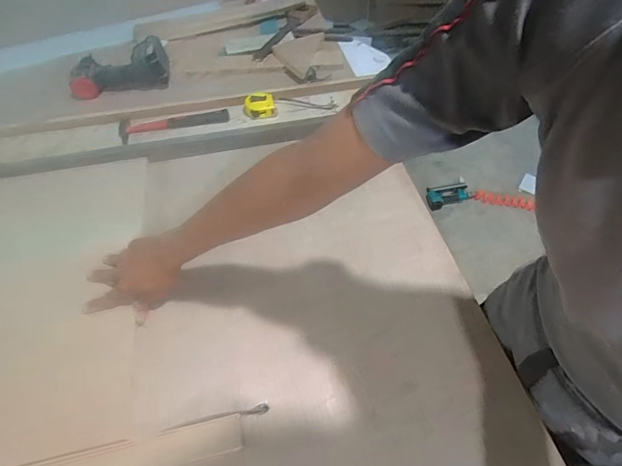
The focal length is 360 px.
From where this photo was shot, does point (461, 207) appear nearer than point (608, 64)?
No

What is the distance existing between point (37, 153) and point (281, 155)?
800 mm

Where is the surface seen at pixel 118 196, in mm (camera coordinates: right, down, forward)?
(-398, -76, 753)

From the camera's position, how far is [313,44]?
3.474ft

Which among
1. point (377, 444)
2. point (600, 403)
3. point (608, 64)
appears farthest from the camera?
point (377, 444)

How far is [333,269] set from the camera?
628mm

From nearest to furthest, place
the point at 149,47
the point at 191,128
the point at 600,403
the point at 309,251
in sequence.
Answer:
the point at 600,403, the point at 309,251, the point at 191,128, the point at 149,47

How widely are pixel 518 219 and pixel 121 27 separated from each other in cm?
182.8

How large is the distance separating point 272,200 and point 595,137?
0.275 m

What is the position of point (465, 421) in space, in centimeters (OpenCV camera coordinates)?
(20.9, 25.3, 47.9)

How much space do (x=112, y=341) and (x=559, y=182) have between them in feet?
1.915

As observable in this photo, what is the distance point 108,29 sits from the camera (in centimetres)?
124.9

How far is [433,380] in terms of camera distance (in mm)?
510

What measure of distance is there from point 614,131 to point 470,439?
0.429 meters

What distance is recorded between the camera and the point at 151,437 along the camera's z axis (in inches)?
18.22

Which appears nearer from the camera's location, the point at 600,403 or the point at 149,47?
the point at 600,403

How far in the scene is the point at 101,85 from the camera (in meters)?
1.032

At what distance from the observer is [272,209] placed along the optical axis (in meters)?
0.396

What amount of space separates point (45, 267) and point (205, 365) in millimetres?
378

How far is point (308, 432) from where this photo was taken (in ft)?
1.548

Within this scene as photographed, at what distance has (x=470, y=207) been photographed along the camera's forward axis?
180.6cm

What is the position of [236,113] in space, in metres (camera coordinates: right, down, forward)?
(-0.184, -0.295, 0.889)
